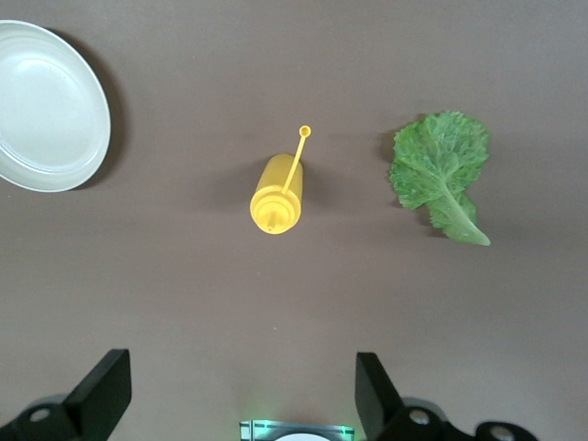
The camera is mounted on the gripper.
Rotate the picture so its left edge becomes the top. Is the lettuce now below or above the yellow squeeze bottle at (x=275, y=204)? Below.
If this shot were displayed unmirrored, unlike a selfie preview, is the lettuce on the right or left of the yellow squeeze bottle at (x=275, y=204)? Right.
